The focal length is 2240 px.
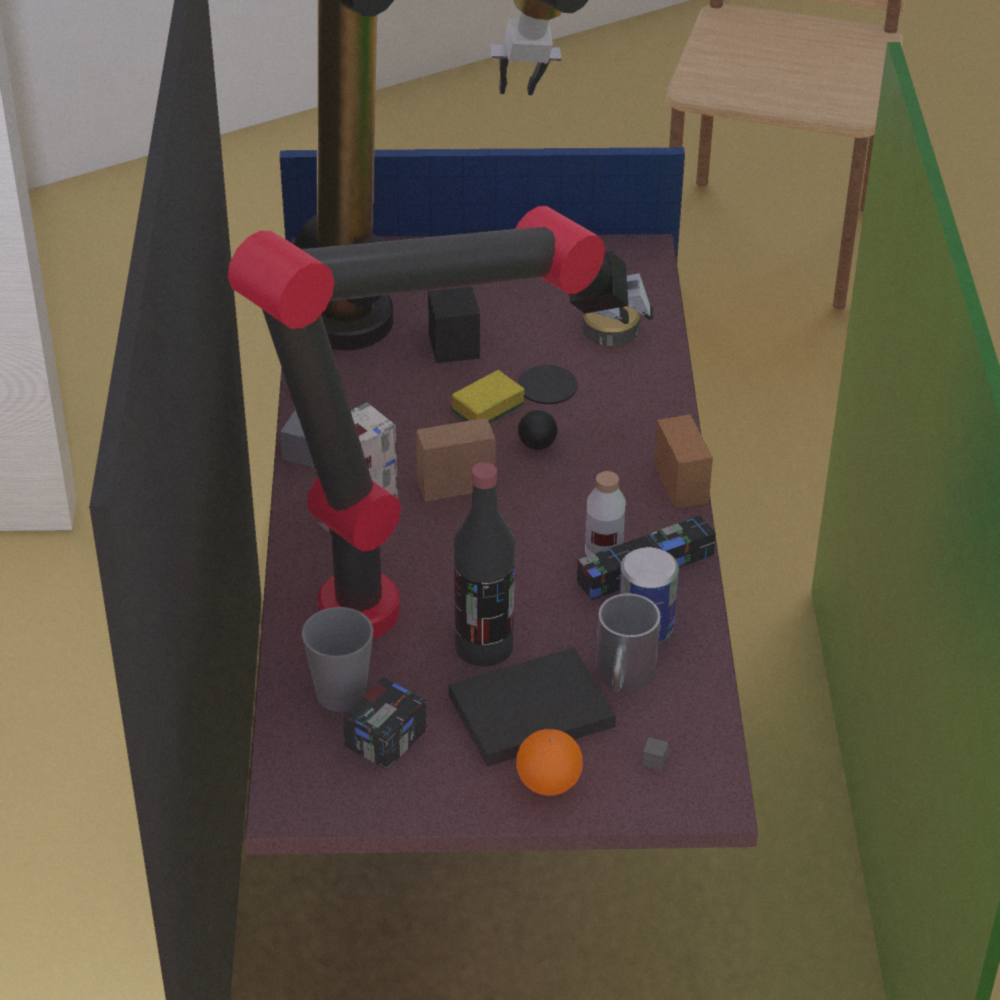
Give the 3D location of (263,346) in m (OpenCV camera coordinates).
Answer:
(-0.497, -0.323, 4.709)

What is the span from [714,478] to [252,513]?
0.966 meters

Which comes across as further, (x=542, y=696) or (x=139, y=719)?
(x=542, y=696)

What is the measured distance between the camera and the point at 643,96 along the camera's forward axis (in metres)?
5.458

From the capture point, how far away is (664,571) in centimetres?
285.2

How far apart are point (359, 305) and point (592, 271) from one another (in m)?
0.601

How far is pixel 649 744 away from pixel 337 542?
46.8cm

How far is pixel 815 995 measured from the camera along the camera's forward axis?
3493mm

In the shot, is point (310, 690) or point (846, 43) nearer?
point (310, 690)

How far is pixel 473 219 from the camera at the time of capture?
11.713 ft

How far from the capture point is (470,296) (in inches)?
131.01

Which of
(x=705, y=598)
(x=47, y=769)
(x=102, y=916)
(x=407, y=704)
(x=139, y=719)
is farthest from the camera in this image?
(x=47, y=769)

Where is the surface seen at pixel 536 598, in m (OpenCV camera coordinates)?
(0.048, 0.131, 2.972)

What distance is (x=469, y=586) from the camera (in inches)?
109.79

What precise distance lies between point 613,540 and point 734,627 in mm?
1147

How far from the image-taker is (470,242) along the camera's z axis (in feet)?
8.782

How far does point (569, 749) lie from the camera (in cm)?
268.2
